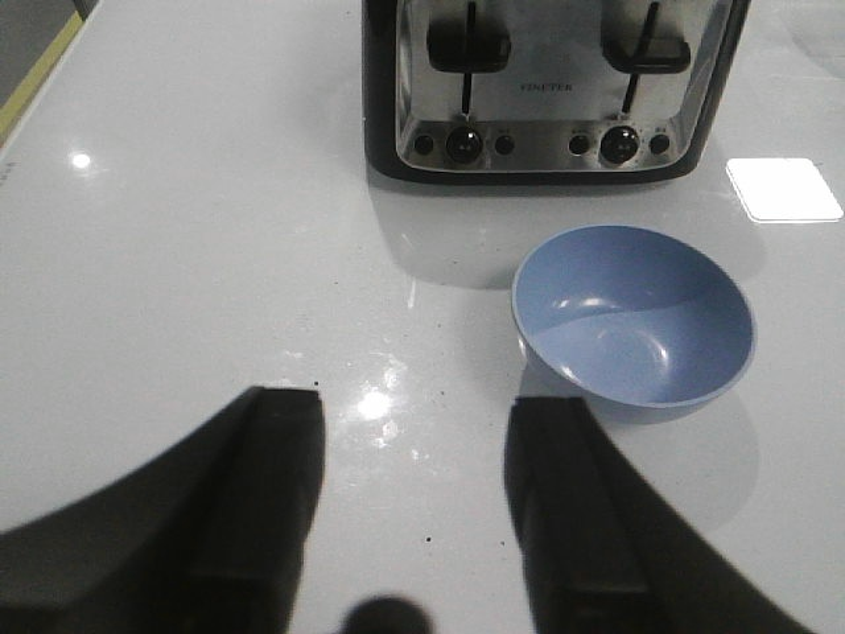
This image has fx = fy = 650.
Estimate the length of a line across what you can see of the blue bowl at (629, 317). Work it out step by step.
Actual span ≈ 13.2 cm
Edge pixels: (514, 286), (753, 346)
Apparent span = √((753 − 514)² + (346 − 286)²) = 246 px
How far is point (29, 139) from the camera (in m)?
0.566
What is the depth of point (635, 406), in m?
0.327
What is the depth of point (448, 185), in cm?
50.9
